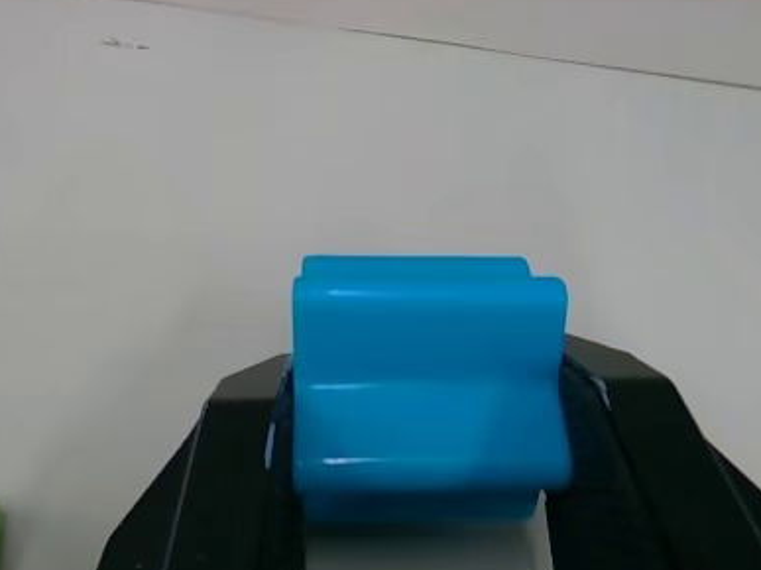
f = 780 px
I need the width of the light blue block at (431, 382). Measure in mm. 29 millimetres.
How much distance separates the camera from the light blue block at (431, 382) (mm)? 85 millimetres.
